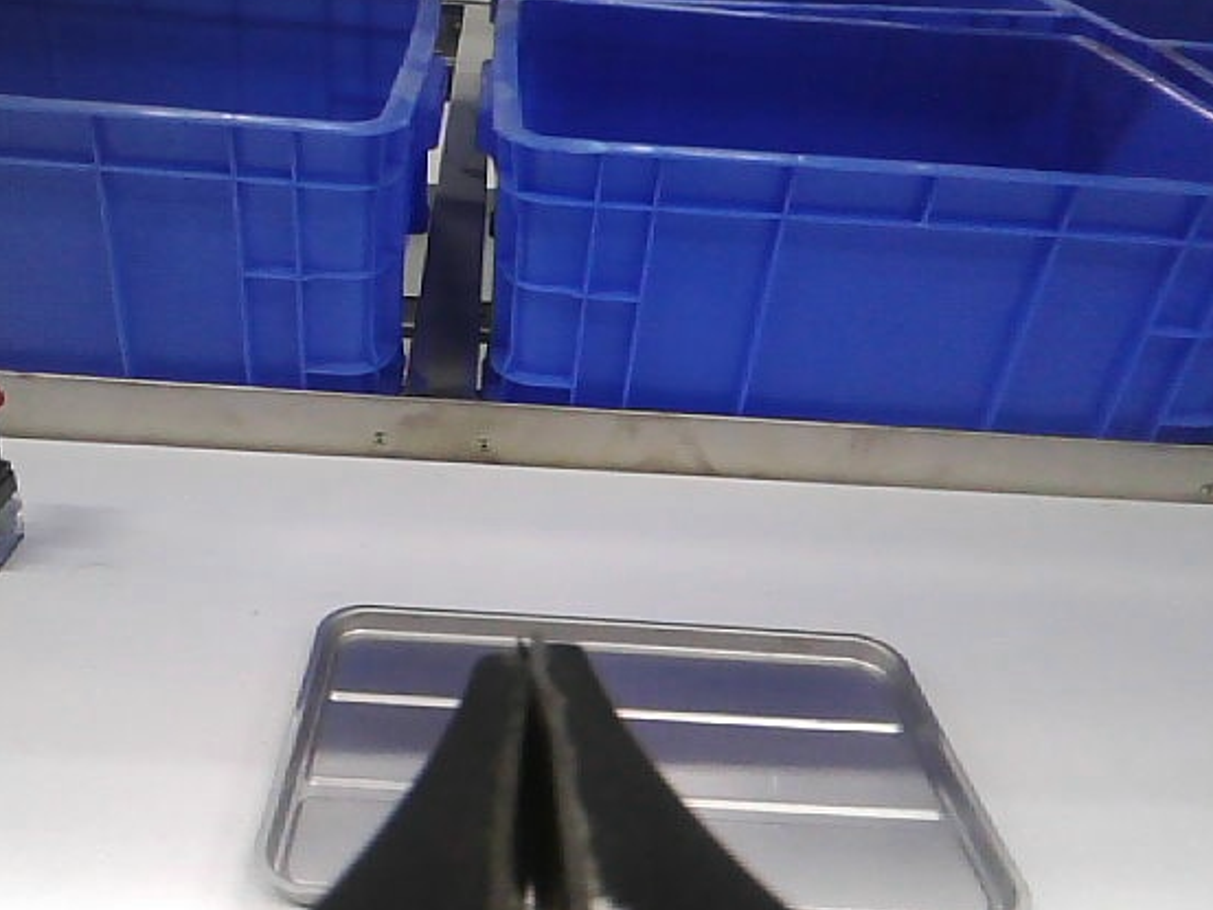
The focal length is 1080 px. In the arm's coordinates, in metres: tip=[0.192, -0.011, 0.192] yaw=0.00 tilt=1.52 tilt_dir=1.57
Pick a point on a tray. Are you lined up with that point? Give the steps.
Tray: pixel (803, 744)
Spot straight below the gripper: below the image
Error right in the image ≈ 0.107 m
Error up in the image ≈ 0.228 m
Image right, in the arm's axes = (cos(yaw), sin(yaw)) = (cos(0.00), sin(0.00)) = (1.000, 0.000)
Image up, in the arm's axes = (-sin(yaw), cos(yaw)) = (0.000, 1.000)
Move = error right * image right + error up * image up = 0.107 * (1.000, 0.000) + 0.228 * (0.000, 1.000) = (0.107, 0.228) m
Goal = tip + move = (0.192, -0.011) + (0.107, 0.228) = (0.299, 0.217) m
Distance to move = sqrt(0.107^2 + 0.228^2) = 0.252 m
Lined up (within 0.02 m)? 0.252 >= 0.02, so no
